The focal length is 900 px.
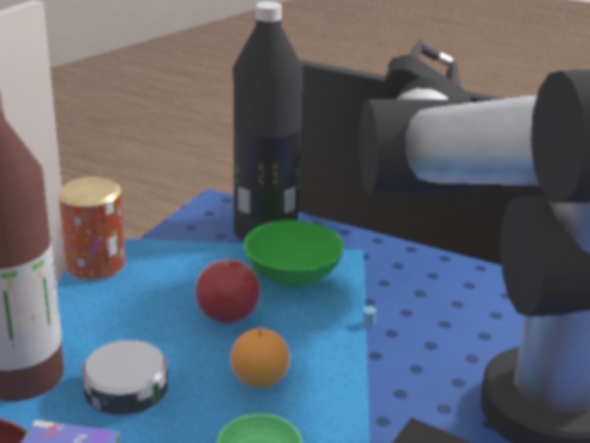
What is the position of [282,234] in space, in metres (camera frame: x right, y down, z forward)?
(-0.016, 0.017, 1.169)

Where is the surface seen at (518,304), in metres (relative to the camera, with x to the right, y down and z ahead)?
(0.206, 0.076, 0.834)

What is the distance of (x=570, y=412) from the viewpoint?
0.867m

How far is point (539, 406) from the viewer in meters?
0.874

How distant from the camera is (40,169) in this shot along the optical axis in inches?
33.11

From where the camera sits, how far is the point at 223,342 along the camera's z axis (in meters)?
1.007

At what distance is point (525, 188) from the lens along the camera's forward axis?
1.293 metres

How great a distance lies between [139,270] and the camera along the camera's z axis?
1.134 metres

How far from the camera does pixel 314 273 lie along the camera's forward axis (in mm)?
1073

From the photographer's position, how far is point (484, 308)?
1083mm

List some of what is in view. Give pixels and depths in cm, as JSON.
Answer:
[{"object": "bottle", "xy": [4, 254], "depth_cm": 83.1}, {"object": "can", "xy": [91, 229], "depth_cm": 107.1}]

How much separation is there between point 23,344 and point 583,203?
0.538m
